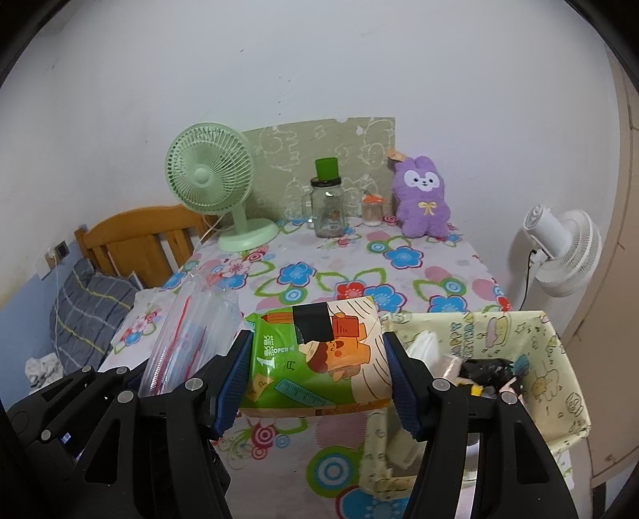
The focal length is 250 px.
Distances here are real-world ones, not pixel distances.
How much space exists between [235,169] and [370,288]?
347mm

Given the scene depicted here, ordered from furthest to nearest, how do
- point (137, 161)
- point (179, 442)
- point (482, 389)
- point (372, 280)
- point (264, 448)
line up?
point (137, 161)
point (372, 280)
point (264, 448)
point (482, 389)
point (179, 442)

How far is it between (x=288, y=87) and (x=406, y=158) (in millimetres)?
362

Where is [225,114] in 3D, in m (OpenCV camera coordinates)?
(-0.261, -0.451, 0.557)

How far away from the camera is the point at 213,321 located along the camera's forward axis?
132mm

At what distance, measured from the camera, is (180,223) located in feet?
2.389

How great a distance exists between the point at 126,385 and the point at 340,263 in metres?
0.431

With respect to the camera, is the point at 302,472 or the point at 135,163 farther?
the point at 135,163

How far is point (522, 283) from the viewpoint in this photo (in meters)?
0.718

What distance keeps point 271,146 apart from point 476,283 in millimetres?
598

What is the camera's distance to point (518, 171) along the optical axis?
51.3 cm

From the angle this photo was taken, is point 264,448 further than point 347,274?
No

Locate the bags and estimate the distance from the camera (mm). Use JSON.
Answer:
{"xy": [192, 323], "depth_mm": 118}

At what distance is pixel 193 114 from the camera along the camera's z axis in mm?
555

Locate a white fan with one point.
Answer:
(563, 248)

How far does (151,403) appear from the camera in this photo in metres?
0.063

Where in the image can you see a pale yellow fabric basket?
(558, 359)

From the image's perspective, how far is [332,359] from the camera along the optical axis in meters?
0.100

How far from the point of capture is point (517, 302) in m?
0.769

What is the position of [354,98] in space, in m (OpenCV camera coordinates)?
(0.093, -0.447, 0.507)
